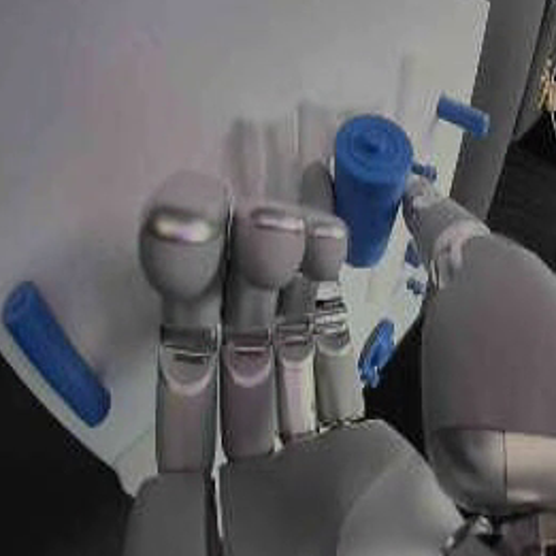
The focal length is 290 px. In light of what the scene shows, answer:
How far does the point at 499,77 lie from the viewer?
0.896ft

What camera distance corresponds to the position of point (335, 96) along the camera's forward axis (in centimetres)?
12.9

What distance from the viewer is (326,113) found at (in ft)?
0.429

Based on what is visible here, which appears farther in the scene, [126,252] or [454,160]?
[454,160]

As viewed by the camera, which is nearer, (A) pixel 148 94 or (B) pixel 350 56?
(A) pixel 148 94

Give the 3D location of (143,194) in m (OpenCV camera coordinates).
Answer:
(-0.049, -0.023, 0.099)

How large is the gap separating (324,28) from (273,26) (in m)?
0.027

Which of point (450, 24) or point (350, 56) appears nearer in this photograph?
point (350, 56)

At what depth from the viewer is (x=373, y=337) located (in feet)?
0.987

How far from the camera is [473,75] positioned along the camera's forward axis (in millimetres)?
213

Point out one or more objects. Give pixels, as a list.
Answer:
- upright blue cylinder [371, 186]
- board [116, 69]
- blue peg [54, 356]

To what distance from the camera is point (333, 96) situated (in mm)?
128

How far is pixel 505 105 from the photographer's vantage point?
0.341 meters

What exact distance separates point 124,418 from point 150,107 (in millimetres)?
111

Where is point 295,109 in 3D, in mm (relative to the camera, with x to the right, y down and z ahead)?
(5, -59, 120)

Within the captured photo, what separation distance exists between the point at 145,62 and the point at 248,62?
3.8 cm

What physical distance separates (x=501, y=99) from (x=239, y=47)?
43.7 cm

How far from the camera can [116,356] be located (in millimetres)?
117
